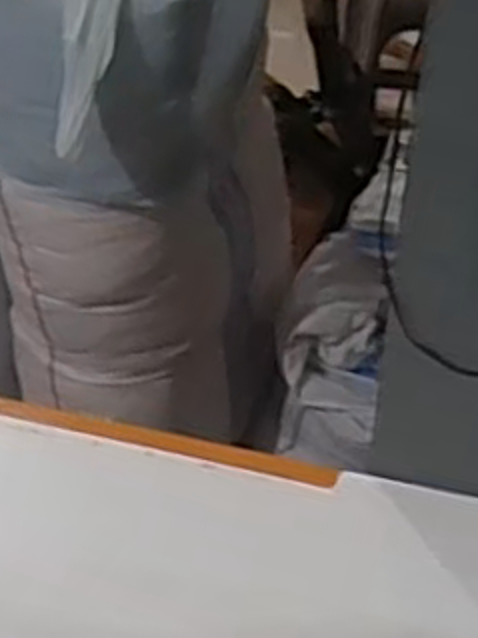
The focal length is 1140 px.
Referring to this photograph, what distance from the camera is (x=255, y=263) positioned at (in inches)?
69.07

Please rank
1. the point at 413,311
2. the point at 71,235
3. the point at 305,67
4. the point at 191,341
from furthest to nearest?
1. the point at 305,67
2. the point at 191,341
3. the point at 71,235
4. the point at 413,311

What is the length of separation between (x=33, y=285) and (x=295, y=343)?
1.508 ft

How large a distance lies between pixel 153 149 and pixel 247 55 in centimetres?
28.3

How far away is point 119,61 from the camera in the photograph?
1.270 metres

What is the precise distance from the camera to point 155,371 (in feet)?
5.225

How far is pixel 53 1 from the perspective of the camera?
1.227m

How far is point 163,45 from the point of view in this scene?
127.1cm

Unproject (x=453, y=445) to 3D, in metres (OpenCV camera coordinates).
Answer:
(0.157, 0.093, 0.846)

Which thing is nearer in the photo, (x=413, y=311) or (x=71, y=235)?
(x=413, y=311)

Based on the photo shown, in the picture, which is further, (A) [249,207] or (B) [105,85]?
(A) [249,207]

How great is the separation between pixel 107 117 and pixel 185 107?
0.301ft

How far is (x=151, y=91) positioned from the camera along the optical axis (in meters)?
1.302

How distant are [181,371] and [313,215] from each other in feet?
1.842

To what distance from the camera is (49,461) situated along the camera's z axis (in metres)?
0.933

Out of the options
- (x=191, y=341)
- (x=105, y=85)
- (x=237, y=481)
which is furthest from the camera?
(x=191, y=341)

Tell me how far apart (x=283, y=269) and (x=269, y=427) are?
255 millimetres

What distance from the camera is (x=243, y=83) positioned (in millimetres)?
1610

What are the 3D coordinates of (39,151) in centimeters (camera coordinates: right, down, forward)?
(-23.9, -20.0, 137.3)

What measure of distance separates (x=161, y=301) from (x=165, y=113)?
0.947 ft

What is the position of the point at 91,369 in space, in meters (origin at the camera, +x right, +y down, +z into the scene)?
(-0.208, 0.070, 1.599)

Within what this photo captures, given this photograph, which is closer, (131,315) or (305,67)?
(131,315)

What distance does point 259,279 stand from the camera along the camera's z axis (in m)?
1.756
